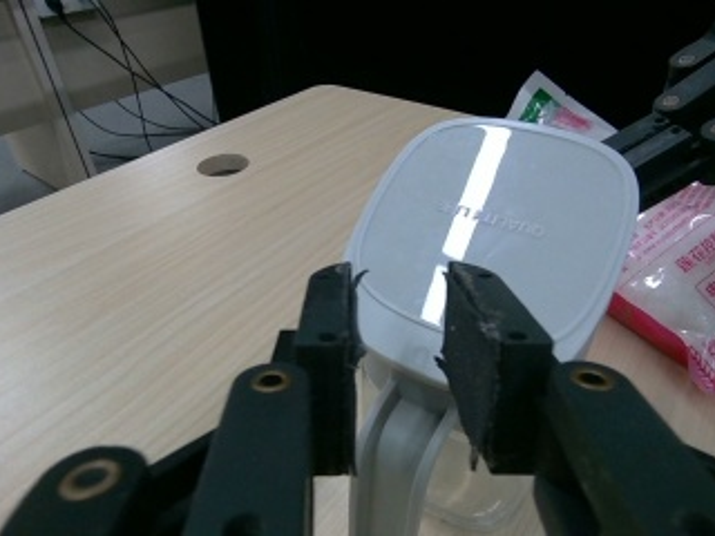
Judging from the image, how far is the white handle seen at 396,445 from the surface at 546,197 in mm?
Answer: 81mm
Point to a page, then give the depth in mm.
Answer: not in the image
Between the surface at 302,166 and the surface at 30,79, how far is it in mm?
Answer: 1391mm
